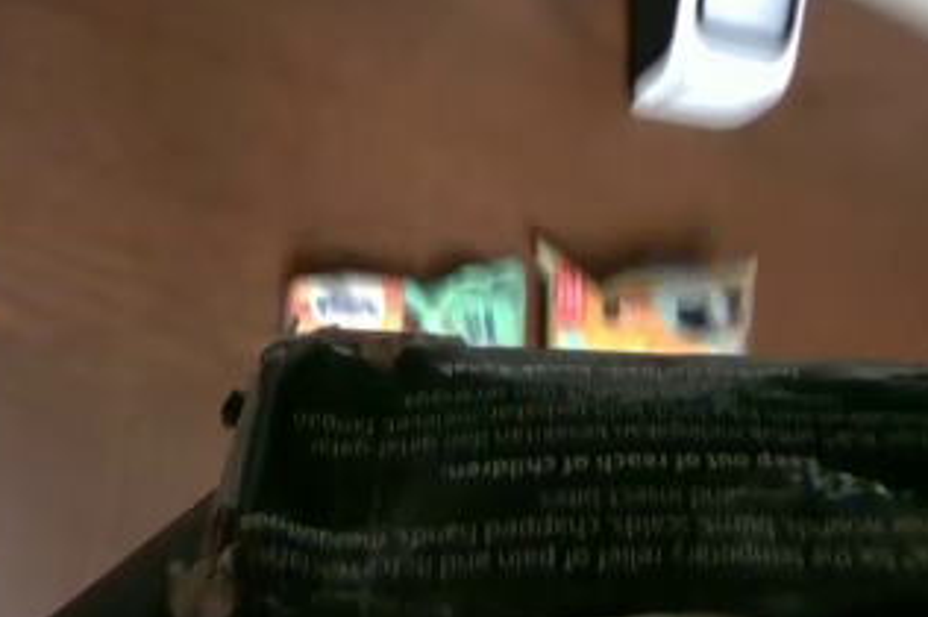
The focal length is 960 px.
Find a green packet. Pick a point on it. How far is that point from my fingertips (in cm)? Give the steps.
Where the fingertips would meet: pixel (566, 531), depth ≈ 9.5 cm
Green packet: pixel (462, 307), depth ≈ 47.5 cm
Ahead = object depth - fingertip depth = 47.5 - 9.5 = 38.0 cm
Right of the fingertips ≈ -5.5 cm
Down from the fingertips ≈ 2.3 cm
Straight-line distance = √(ahead² + right² + down²) = √(38.0² + (-5.5)² + 2.3²) = 38.5 cm
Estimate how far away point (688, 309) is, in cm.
49.9
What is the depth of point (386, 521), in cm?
7.0
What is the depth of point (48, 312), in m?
0.410
